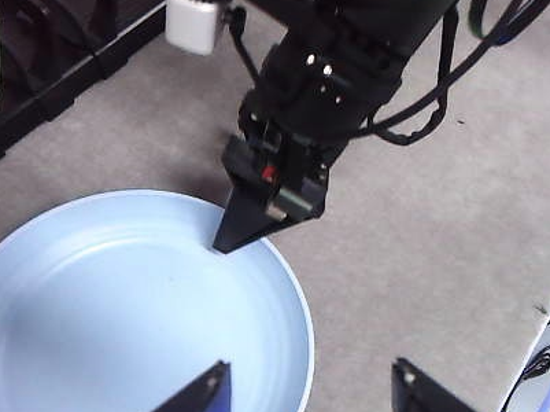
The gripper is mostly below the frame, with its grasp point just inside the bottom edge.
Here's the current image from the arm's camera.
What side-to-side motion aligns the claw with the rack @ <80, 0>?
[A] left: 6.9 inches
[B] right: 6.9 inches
A
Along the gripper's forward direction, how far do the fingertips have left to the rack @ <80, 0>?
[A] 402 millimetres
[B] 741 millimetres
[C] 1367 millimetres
A
